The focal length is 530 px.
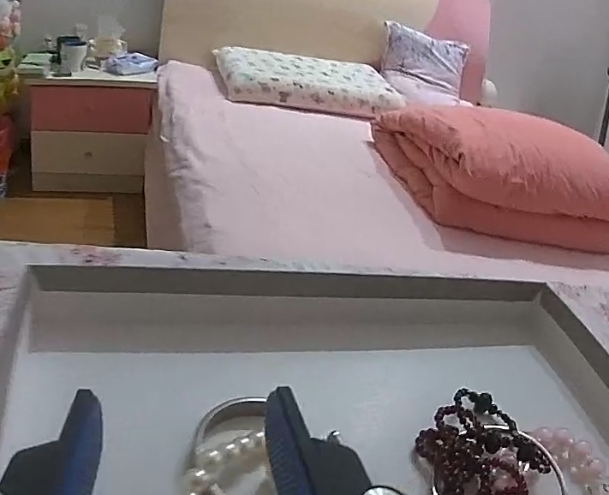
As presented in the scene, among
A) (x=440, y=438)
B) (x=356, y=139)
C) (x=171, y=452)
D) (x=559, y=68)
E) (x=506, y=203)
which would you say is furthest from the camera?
(x=559, y=68)

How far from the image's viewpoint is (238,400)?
21.8 centimetres

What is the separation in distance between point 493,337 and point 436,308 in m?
0.050

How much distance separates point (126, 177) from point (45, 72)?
49.6 cm

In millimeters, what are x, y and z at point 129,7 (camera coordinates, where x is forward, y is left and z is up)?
(1859, 648, 970)

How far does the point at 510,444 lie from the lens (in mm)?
230

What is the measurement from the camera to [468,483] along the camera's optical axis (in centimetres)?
20.8

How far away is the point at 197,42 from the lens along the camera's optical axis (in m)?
1.950

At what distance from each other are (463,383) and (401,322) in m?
0.052

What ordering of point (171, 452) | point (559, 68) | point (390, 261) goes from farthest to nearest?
point (559, 68) > point (390, 261) > point (171, 452)

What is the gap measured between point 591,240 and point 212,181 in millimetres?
1049

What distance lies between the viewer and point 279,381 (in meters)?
0.249

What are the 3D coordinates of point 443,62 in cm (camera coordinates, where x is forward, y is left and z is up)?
(216.4, -63.6, 79.7)

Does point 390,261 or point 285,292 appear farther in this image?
point 390,261

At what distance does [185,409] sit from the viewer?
219 millimetres

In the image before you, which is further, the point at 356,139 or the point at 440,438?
the point at 356,139

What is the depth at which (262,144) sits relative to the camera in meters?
1.410

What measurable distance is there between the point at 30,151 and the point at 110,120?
1.246 feet

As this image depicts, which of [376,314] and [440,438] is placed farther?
[376,314]

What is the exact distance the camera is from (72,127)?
1703 mm

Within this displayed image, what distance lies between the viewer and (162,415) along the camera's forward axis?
21.3 centimetres

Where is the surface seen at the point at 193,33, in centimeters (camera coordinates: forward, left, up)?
(192.8, 40.5, 84.9)

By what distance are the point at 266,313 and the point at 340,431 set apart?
0.075m
